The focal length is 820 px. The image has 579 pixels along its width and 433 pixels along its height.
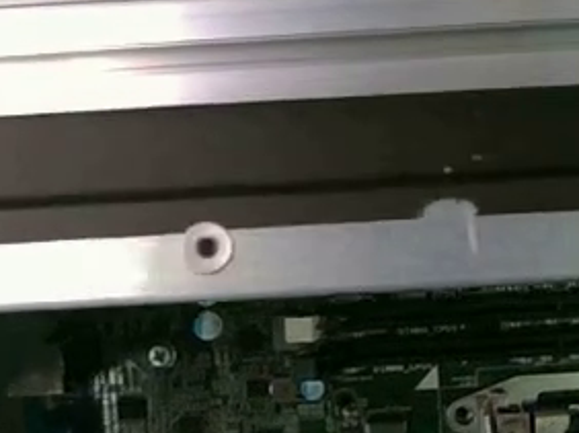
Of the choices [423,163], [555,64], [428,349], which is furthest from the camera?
[555,64]

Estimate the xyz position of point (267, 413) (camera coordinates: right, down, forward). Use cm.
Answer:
(-0.5, 5.4, 23.1)

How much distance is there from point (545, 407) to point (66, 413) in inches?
5.09

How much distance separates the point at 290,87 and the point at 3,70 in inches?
3.46

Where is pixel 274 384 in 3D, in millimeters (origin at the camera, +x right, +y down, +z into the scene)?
(-4, 46, 228)

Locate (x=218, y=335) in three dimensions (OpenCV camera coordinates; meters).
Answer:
(-0.019, 0.032, 0.231)

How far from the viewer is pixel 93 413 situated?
236mm

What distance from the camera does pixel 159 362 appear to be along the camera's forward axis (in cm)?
23.2

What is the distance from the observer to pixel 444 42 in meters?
0.247

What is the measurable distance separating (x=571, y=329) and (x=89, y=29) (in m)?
0.169

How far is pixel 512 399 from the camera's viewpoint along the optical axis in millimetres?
220

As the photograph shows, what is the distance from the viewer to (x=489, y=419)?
0.722 ft

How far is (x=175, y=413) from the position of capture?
234 millimetres

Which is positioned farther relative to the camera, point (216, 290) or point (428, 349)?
point (428, 349)

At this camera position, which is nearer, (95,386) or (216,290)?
(216,290)

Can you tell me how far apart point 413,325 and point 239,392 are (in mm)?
51

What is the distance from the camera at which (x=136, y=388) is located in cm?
23.5

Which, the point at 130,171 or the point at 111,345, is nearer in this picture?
the point at 130,171

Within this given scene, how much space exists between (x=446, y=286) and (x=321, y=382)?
0.149 metres

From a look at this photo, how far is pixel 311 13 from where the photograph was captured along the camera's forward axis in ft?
0.823

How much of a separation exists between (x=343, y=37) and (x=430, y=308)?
3.46 inches

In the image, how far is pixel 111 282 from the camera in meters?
0.080

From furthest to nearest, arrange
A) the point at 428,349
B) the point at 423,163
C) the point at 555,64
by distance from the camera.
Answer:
the point at 555,64, the point at 428,349, the point at 423,163
